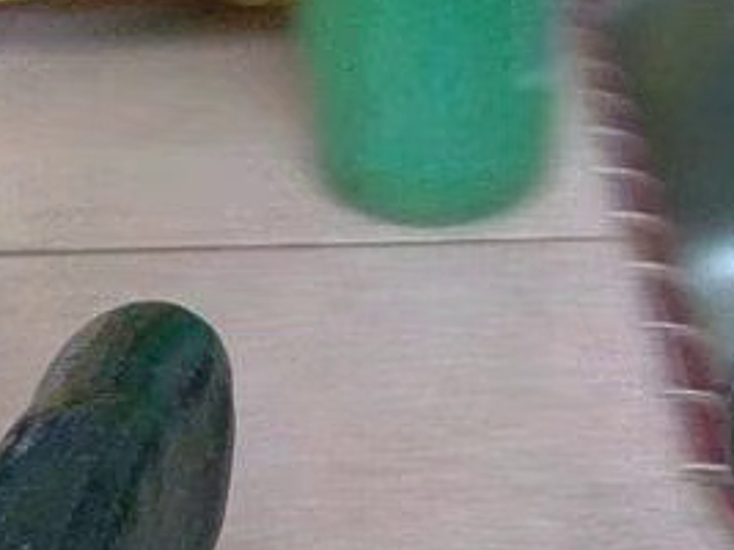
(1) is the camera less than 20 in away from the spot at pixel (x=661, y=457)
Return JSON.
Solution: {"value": true}
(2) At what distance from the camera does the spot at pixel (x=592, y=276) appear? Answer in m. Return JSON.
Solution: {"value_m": 0.239}
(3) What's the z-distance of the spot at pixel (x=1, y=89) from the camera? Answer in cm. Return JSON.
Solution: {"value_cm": 31.2}
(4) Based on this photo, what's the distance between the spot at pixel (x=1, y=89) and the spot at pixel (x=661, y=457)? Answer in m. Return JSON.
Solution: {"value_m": 0.210}
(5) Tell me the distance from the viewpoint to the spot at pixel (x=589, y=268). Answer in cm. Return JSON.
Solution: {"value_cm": 24.2}
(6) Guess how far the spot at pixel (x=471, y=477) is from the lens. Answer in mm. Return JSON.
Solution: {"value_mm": 198}
